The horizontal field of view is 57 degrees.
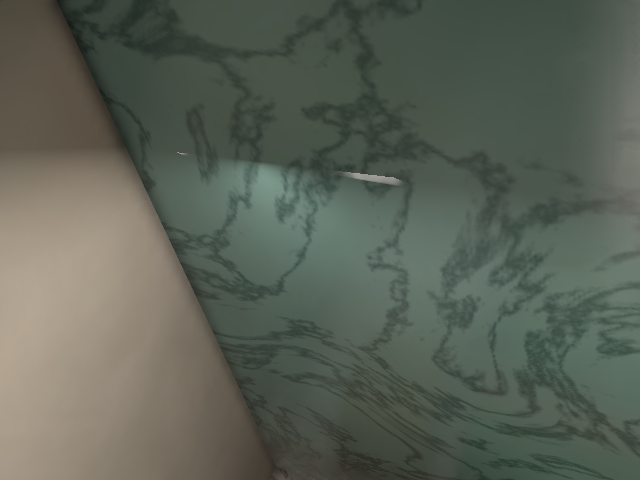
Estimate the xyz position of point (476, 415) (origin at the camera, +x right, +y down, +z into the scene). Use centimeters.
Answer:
(33.1, 37.2, 125.5)

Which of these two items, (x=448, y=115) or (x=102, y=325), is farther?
(x=102, y=325)

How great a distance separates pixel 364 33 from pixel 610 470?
103.7cm

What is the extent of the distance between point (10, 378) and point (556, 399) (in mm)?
916

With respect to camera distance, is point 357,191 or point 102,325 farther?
point 102,325

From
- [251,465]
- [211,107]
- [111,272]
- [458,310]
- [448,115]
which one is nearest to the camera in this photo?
[448,115]

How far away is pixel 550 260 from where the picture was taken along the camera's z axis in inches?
31.17

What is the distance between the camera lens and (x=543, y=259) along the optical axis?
2.611 ft

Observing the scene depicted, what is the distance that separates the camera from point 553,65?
1.891 feet

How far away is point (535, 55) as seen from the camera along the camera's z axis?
576mm

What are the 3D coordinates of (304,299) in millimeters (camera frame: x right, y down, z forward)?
(-31, 117, 1168)

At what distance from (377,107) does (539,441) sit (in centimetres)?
86.5

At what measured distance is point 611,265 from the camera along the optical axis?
75.2 cm

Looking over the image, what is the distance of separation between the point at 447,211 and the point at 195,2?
41.3cm

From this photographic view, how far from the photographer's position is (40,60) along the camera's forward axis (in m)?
0.798

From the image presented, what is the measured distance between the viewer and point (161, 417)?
4.535 ft

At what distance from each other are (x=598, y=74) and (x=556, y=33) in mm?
59

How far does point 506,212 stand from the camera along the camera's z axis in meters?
0.756

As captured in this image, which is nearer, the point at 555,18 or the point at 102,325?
the point at 555,18

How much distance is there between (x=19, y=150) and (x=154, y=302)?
490 millimetres

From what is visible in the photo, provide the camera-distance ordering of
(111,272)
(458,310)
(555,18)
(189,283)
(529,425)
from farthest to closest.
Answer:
(189,283)
(529,425)
(111,272)
(458,310)
(555,18)

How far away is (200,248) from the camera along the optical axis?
3.879 ft

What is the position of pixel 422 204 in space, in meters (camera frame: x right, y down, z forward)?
(0.140, -0.049, 0.810)
